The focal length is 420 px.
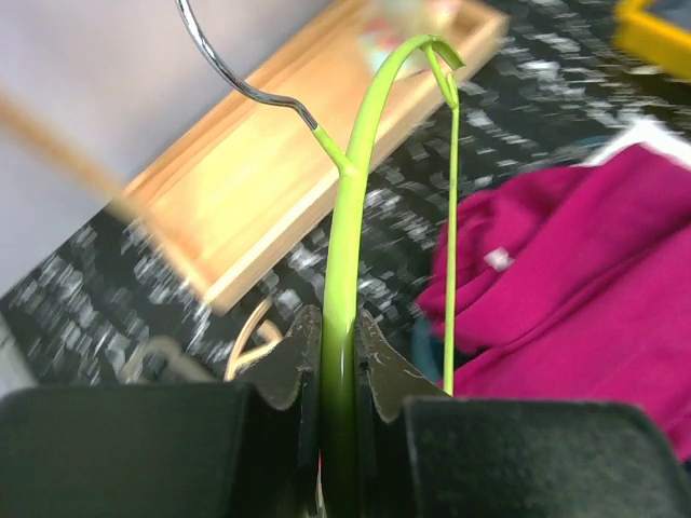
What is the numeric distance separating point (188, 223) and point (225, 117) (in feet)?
0.576

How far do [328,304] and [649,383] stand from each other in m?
0.302

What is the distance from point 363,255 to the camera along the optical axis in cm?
56.8

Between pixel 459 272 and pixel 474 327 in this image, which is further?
pixel 459 272

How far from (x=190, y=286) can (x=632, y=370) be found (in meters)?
0.524

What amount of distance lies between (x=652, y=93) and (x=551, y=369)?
476 millimetres

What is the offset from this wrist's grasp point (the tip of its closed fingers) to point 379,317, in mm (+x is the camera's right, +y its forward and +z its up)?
(43, 386, -50)

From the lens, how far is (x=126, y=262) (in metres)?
0.630

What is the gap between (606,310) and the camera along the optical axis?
1.052ft

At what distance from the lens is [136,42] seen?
1.758ft

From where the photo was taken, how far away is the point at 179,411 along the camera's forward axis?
33 mm

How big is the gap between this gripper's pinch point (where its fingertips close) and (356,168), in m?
0.052

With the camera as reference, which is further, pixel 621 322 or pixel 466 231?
pixel 466 231

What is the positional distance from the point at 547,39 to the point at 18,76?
707 mm

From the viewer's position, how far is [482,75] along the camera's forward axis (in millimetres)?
631

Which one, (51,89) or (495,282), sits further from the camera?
(51,89)

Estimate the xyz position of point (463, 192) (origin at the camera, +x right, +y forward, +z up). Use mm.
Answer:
(159, 572, 96)

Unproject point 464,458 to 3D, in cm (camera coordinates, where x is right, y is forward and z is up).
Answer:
(0.9, 3.4, -1.6)

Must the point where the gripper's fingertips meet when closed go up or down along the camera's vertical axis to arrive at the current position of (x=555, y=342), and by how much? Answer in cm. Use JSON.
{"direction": "down", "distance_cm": 4.4}

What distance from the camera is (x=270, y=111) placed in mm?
670

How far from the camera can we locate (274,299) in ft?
1.862

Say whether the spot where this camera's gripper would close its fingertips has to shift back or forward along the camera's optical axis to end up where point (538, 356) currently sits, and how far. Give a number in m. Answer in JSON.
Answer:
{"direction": "forward", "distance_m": 0.187}

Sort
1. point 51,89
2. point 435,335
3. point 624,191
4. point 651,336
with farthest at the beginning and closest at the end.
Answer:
point 51,89, point 435,335, point 624,191, point 651,336

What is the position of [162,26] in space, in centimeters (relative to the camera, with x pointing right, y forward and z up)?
(-24.2, 54.5, 31.0)

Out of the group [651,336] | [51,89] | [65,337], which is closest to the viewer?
[651,336]

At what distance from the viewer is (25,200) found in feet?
1.889

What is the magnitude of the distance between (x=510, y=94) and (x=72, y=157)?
561 mm
